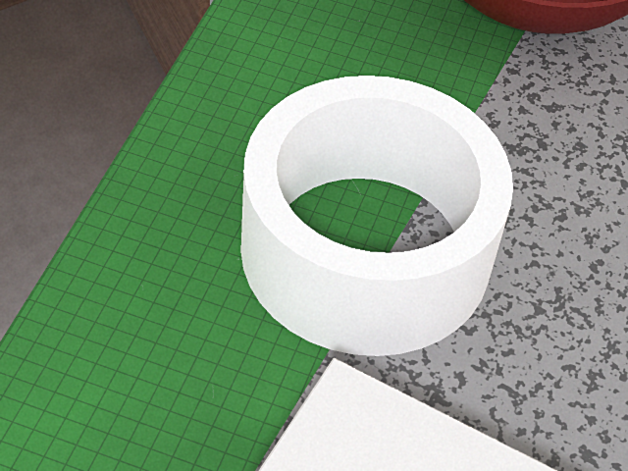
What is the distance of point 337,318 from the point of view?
1.538 feet

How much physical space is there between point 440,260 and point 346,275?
0.03m

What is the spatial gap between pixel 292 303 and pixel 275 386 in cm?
3.1

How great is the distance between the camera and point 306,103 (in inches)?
19.57

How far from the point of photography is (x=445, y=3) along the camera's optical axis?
0.61 metres

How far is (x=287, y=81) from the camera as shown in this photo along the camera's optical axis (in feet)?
1.88

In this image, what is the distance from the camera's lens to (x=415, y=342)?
483 mm

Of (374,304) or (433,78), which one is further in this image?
(433,78)

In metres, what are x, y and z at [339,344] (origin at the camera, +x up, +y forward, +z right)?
(-0.041, 0.482, 0.009)

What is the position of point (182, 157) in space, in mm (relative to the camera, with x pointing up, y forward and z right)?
(33, 540, -55)

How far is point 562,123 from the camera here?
1.860 feet

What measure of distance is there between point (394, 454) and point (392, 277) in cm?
6.6

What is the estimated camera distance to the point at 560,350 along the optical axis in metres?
0.49

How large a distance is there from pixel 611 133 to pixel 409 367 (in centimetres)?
15.6

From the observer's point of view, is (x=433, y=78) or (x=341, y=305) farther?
(x=433, y=78)

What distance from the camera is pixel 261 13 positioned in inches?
23.57

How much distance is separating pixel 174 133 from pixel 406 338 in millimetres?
142

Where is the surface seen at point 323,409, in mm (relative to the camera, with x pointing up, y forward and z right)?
(-57, 420, 3)

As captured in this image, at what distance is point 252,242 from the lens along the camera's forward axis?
47.9cm

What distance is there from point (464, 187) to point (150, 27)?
1316mm
